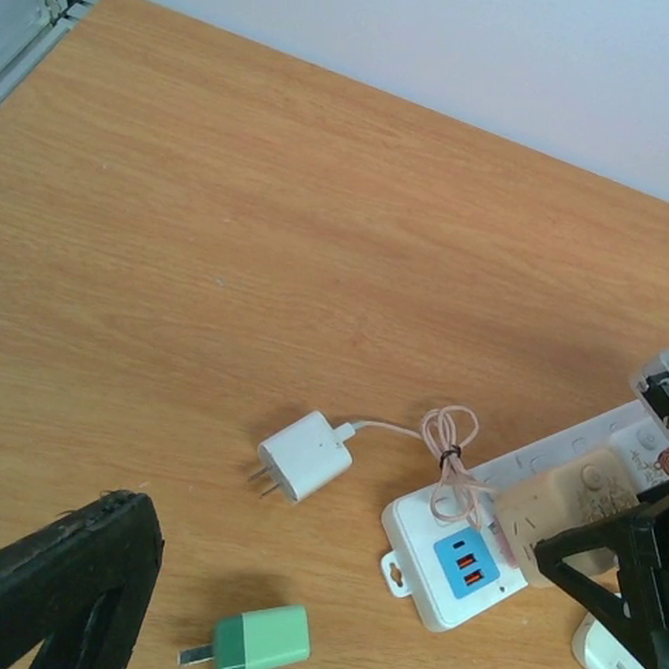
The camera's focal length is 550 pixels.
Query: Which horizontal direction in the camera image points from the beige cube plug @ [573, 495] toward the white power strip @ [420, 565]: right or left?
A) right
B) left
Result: B
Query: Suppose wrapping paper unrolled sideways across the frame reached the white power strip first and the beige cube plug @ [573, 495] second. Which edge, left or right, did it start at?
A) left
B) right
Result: A
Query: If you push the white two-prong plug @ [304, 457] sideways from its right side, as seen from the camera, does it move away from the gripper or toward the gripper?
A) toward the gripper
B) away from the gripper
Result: B
